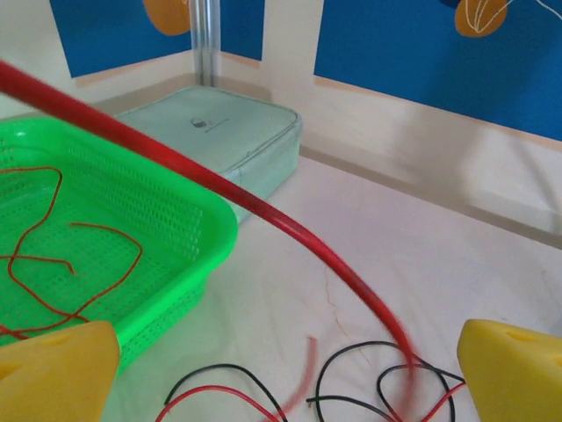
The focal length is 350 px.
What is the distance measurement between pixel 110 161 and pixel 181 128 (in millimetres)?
114

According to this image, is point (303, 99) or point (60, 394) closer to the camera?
point (60, 394)

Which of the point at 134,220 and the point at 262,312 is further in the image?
the point at 134,220

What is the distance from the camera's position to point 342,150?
66.2 centimetres

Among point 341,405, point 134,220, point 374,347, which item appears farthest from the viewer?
point 134,220

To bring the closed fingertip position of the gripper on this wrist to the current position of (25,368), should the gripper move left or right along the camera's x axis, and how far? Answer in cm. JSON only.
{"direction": "left", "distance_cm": 5.3}

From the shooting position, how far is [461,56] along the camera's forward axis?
1.603 ft

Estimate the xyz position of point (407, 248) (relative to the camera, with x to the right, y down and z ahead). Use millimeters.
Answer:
(169, 51, 460)

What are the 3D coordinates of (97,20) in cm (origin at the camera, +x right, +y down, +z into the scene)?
(-26.9, -27.8, 50.1)

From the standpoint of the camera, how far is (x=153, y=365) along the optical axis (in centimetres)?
30.7

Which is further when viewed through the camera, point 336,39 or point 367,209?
point 336,39

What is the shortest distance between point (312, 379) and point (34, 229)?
371mm

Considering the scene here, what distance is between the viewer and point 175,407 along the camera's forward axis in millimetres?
281

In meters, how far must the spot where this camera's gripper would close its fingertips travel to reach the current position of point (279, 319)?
0.274

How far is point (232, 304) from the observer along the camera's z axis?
14.40 inches

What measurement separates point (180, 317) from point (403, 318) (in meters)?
0.233

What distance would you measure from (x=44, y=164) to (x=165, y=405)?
1.205 ft

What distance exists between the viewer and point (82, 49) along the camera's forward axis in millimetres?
497

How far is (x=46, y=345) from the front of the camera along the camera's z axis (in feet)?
0.254

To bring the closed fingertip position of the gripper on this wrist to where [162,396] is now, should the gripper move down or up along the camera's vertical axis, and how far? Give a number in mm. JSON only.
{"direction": "down", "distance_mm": 120}

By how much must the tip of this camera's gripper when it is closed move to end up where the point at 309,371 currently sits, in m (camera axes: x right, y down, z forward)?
(0.024, 0.113, 0.222)

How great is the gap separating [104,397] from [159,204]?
31.9 cm

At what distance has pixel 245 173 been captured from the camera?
0.430 meters

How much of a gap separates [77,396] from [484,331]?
0.318 feet

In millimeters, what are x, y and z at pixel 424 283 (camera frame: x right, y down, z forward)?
(172, 88, 413)

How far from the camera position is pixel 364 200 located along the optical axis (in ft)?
1.776

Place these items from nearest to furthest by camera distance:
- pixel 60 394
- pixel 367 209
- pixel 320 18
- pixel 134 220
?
pixel 60 394 < pixel 134 220 < pixel 367 209 < pixel 320 18
